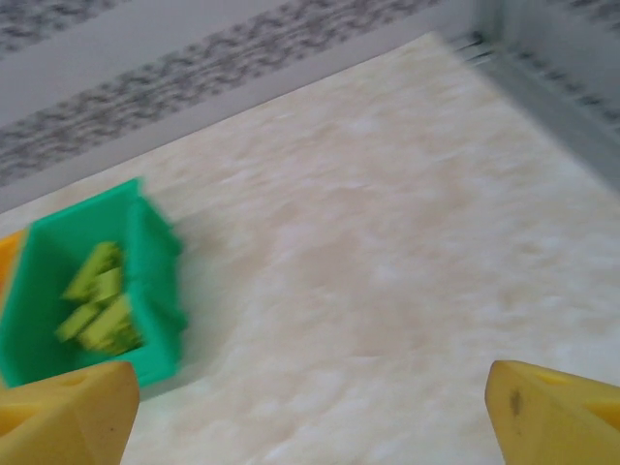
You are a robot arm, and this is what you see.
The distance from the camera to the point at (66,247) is 37.9cm.
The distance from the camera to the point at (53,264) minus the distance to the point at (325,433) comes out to 11.1cm.
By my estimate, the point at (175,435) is 27.8cm from the camera.
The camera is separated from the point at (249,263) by 35.7cm.
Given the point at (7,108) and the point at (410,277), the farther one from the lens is the point at (7,108).
